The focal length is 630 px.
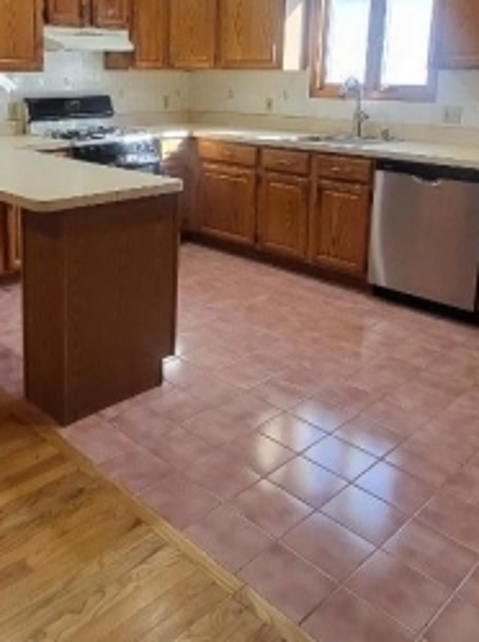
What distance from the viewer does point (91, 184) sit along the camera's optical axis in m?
2.49

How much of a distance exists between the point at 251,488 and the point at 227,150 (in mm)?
2962

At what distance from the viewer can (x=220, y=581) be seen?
6.53ft

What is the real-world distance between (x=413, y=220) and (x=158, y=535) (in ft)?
8.25

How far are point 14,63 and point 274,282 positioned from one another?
231cm

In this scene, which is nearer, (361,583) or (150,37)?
(361,583)

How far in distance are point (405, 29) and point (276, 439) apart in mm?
3041

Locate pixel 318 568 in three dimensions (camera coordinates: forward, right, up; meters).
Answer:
(2.09, 0.20, -0.67)

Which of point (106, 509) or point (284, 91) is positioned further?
point (284, 91)

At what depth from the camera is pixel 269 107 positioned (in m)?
5.04

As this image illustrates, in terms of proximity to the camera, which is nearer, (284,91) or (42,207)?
(42,207)

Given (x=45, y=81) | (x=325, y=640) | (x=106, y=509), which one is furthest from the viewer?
(x=45, y=81)

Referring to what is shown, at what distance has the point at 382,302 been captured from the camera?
4.18 metres

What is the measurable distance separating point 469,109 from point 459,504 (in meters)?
2.62

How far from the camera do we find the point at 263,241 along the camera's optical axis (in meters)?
4.71

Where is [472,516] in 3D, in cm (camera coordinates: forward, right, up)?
(238, 71, -58)

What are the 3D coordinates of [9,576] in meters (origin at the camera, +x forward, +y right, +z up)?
(1.91, -0.68, -0.70)

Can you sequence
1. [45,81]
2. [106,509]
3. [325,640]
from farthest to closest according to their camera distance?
[45,81] → [106,509] → [325,640]

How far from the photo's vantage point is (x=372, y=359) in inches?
134

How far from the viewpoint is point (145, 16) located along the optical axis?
4.71 m

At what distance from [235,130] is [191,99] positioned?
76cm

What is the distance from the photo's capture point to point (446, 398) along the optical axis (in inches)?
122

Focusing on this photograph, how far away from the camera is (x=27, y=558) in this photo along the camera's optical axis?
1976mm
